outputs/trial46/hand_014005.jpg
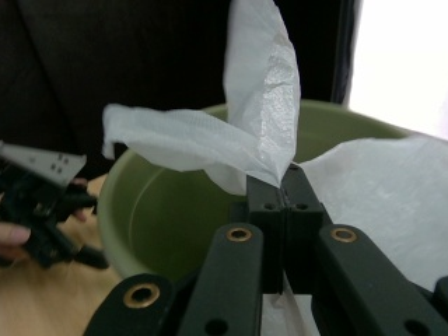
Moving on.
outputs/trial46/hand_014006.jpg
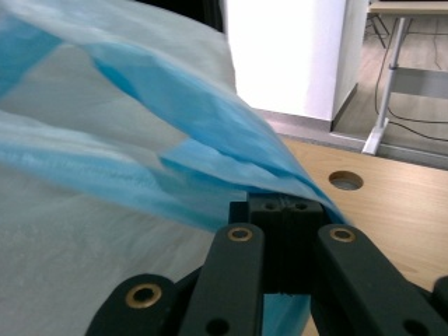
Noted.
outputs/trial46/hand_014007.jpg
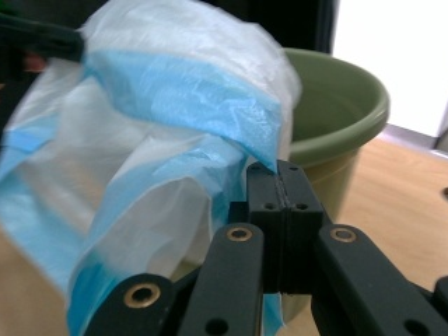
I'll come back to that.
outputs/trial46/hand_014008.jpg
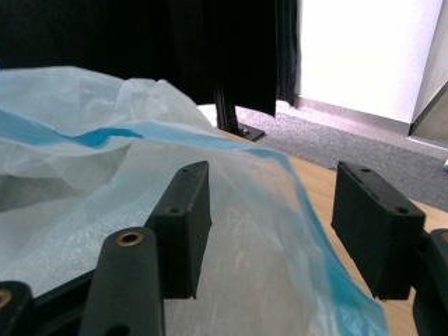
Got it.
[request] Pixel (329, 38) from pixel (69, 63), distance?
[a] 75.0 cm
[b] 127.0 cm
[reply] b
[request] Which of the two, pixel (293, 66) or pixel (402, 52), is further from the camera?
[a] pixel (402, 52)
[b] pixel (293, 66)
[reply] b
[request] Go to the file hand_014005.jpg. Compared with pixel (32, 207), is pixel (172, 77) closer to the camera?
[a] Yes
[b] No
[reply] b
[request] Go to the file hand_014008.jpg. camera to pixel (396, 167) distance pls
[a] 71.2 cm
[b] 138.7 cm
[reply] b
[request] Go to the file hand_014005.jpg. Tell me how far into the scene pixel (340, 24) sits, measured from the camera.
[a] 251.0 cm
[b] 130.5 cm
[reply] b
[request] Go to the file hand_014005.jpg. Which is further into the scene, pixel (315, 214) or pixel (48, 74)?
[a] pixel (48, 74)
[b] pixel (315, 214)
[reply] a
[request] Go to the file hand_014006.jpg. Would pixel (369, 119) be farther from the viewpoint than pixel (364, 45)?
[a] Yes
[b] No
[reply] b
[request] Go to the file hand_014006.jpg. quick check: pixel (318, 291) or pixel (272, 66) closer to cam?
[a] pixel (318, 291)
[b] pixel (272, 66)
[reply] a
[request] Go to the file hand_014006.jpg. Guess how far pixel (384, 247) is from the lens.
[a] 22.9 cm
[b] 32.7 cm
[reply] b
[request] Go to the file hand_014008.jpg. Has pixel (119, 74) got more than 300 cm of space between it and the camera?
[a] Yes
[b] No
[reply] b
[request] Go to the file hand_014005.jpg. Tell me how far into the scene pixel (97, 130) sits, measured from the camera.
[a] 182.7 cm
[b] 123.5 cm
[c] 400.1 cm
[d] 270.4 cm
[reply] b
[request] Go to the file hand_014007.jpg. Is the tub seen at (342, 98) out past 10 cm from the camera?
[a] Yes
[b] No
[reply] a
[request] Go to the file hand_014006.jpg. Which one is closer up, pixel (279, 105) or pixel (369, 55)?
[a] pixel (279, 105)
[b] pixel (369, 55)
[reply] a
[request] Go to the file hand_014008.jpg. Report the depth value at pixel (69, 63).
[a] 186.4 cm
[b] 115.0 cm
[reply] b
